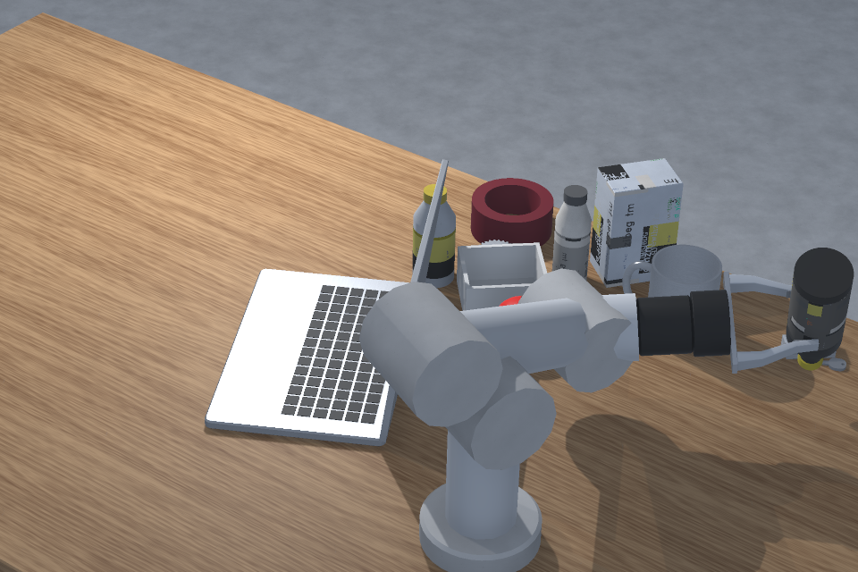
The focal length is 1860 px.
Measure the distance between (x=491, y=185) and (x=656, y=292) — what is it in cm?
34.5

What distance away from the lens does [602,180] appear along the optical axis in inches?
93.40

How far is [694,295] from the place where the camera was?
6.964ft

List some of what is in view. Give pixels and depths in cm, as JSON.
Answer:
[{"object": "bottle", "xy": [441, 239], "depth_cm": 237.2}, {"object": "box", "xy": [634, 217], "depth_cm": 236.7}]

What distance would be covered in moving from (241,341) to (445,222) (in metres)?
0.301

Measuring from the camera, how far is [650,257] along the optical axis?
2.412 metres

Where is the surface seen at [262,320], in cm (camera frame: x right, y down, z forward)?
(-20.9, 4.3, 233.1)

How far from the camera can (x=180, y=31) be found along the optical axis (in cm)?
446.4

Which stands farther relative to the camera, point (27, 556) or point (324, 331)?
point (324, 331)

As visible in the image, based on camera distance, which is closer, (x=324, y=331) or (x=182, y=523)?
(x=182, y=523)

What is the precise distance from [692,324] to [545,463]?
23.2 centimetres

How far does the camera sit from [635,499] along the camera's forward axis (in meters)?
2.091

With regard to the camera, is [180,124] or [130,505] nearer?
[130,505]

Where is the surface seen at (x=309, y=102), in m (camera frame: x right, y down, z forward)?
(-0.270, -0.416, 4.201)

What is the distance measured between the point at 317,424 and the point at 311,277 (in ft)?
0.977

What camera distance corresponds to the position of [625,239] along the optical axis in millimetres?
2383

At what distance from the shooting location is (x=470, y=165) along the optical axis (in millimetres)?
3993

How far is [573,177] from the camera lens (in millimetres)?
3962
